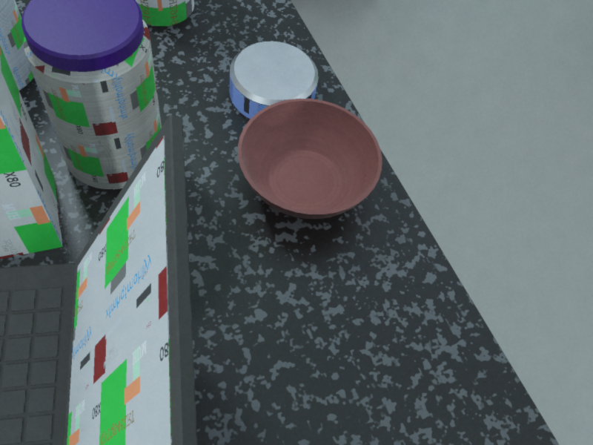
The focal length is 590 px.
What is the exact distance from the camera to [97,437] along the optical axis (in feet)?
1.10

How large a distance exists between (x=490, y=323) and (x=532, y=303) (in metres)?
0.13

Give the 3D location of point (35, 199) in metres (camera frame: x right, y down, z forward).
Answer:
(-0.185, -0.017, 0.420)

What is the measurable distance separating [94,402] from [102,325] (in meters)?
0.05

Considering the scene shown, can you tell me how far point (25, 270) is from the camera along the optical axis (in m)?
0.46

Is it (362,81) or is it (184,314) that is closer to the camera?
(184,314)

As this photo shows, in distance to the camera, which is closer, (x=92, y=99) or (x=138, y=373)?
(x=138, y=373)

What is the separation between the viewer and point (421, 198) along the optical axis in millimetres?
1526

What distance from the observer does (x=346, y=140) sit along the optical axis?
1.786ft

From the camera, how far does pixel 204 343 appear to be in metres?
0.45

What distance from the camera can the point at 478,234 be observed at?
4.877ft

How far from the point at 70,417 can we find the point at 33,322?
0.08 m

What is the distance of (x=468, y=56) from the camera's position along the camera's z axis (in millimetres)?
1826

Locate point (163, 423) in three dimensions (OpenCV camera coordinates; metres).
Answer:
(-0.059, 0.089, 0.262)

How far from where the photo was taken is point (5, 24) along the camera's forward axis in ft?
1.64

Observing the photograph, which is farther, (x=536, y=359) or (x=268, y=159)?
(x=536, y=359)

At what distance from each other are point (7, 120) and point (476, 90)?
159.8 cm
